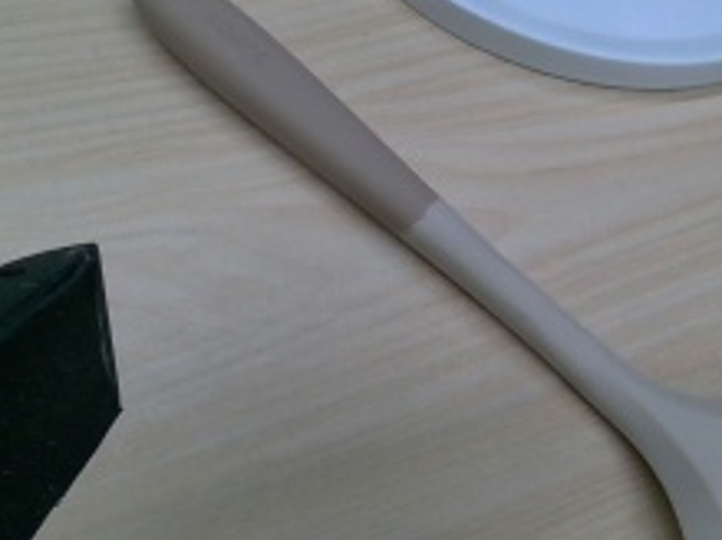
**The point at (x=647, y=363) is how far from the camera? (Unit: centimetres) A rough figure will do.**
19 centimetres

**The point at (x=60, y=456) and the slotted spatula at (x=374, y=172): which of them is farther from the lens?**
The slotted spatula at (x=374, y=172)

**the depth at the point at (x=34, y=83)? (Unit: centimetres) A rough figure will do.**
21 centimetres

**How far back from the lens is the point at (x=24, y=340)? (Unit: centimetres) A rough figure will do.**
8 centimetres

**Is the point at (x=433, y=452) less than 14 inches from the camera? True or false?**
True

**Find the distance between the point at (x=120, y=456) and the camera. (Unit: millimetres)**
168 millimetres

